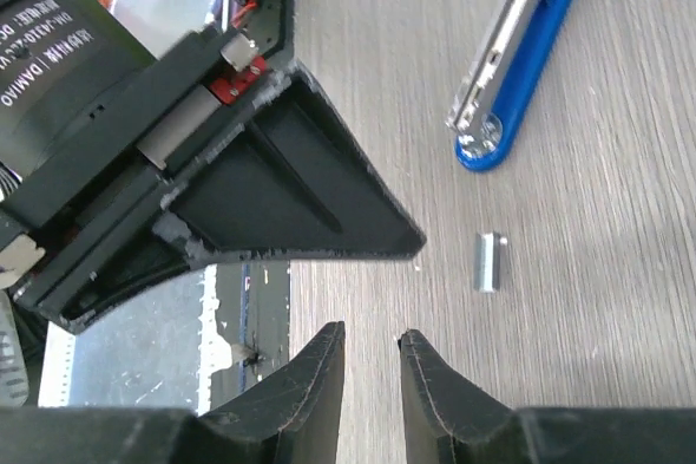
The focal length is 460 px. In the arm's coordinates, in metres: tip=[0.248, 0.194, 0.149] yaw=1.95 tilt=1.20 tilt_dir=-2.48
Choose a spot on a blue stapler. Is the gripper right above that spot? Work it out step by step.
Blue stapler: pixel (497, 89)
Where the gripper would land: (521, 362)
Offset right in the image ≈ 0.006 m (as if seen from straight overhead; perspective puts the point's pixel left of the landing spot)
Offset up in the image ≈ 0.157 m
Image right, in the arm's axes = (cos(yaw), sin(yaw)) = (cos(1.95), sin(1.95)) = (-0.370, 0.929)
Image up, in the arm's axes = (-sin(yaw), cos(yaw)) = (-0.929, -0.370)
Move = offset right * image right + offset up * image up = 0.006 * (-0.370, 0.929) + 0.157 * (-0.929, -0.370) = (-0.148, -0.053) m
Target = tip + move = (0.248, 0.194) + (-0.148, -0.053) = (0.100, 0.141) m
Length of the move = sqrt((-0.148)^2 + (-0.053)^2) = 0.157 m
Lined up (within 0.02 m)? 0.157 >= 0.02, so no
